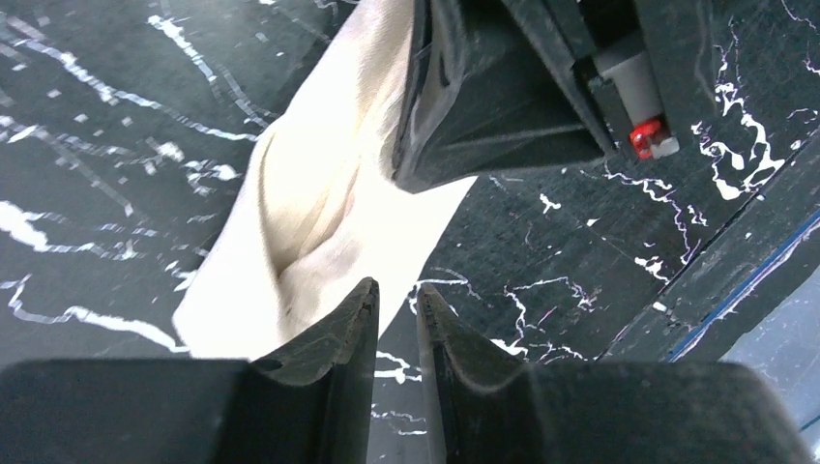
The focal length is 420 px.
Question: State whether the cloth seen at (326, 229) appears left or right of the gripper. Answer in a sentence.
Answer: With the gripper as reference, the cloth sits to the left.

Question: I'd like the distance from the camera to the cloth. Answer in a sentence.
Answer: Seen from the camera, the cloth lies at a depth of 7.4 inches.

